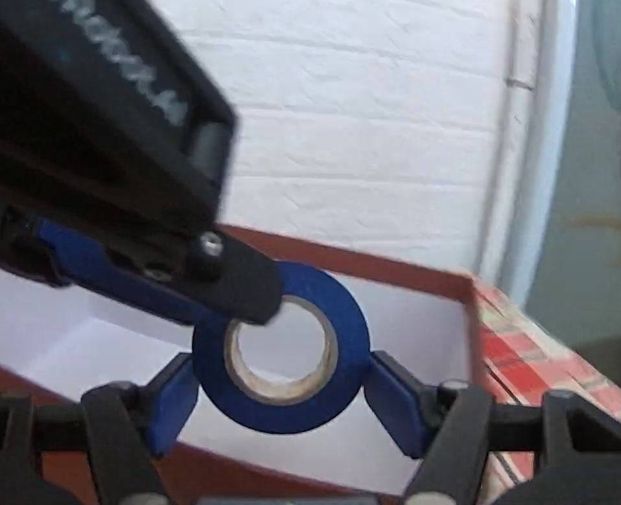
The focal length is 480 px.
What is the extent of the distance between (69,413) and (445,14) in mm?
571

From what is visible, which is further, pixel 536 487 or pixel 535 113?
pixel 535 113

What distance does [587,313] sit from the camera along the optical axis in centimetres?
73.7

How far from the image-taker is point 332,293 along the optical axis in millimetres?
129

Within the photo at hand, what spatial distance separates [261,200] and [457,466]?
18.47 inches

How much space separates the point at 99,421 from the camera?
0.249ft

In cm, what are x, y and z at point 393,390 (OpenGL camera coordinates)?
(2.0, -3.3, -11.3)

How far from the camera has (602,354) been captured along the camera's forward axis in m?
0.80

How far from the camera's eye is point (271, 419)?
4.94 inches

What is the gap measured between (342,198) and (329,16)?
20.6 cm

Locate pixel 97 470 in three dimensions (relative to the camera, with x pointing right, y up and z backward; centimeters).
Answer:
(-3.1, -3.3, -6.2)

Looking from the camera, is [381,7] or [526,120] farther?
[526,120]

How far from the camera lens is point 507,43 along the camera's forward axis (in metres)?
0.55

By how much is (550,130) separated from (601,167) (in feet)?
0.52

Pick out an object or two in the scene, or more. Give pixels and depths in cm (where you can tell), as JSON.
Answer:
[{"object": "checked tablecloth", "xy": [522, 343], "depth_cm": 41.9}, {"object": "box", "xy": [467, 323]}]

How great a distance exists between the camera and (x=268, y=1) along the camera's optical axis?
44.9 centimetres

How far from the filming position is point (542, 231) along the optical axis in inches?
24.25
